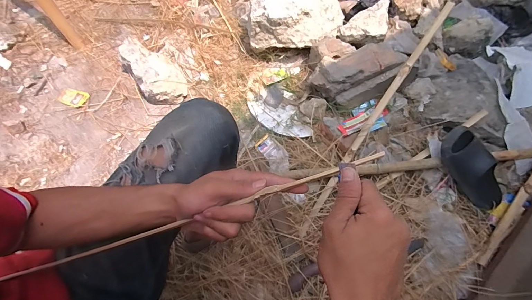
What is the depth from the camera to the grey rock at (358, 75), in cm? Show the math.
Opposite edges: (314, 90), (408, 56)
Actual span across the line of sight: about 35.6 cm
Span in pixels = sqrt((408 - 314)^2 + (90 - 56)^2) = 100 px
Focal length: about 270 px
Distance from the camera = focal length * actual span / span in pixels = 270 * 35.6 / 100 = 96.1 cm
